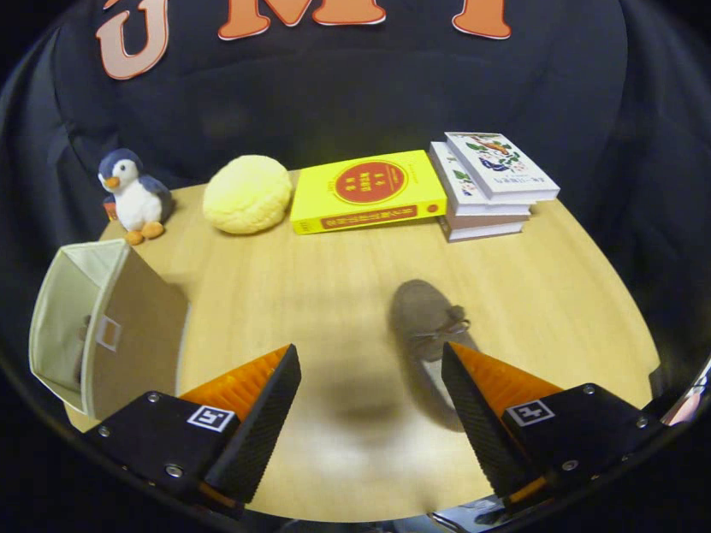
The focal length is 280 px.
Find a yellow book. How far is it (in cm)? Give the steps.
Location: (366, 191)
Edge pixels: (294, 201), (439, 182)
Apparent size = sqrt((439 - 294)**2 + (201 - 182)**2) = 146 px
Physical size ~ 26.1 cm
Depth = focal length * physical size / apparent size = 280 * 26.1 / 146 = 50.1 cm
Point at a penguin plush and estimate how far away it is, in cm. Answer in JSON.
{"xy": [133, 195], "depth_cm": 41.6}
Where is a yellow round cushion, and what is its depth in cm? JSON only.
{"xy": [247, 193], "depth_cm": 41.8}
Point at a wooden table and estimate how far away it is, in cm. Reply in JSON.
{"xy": [559, 293], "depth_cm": 37.1}
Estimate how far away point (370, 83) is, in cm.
54.5
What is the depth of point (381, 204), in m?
0.452
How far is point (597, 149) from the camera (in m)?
0.675
